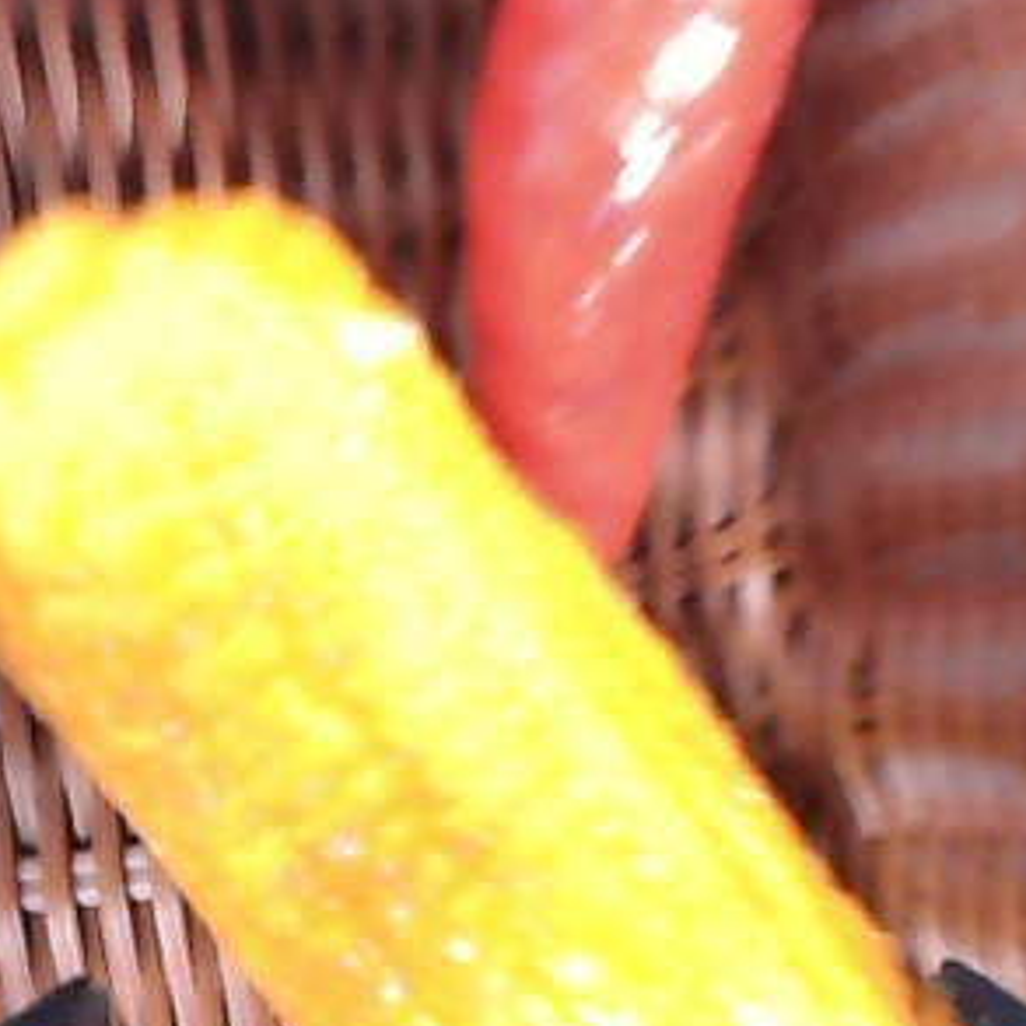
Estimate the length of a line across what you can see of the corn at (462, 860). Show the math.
True span ≈ 4.5 cm
Edge pixels: (274, 1007), (691, 682)
Span in the image = √((691 - 274)² + (1007 - 682)²) = 529 px
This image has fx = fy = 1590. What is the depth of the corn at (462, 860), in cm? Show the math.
Distance = focal length × true span / span in the image = 1590 × 4.5 / 529 = 13.5 cm
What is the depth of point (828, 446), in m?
0.17
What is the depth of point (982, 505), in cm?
15.5
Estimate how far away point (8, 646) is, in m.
0.13
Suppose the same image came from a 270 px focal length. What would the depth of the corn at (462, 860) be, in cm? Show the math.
Distance = focal length × true span / span in the image = 270 × 4.5 / 529 = 2.3 cm
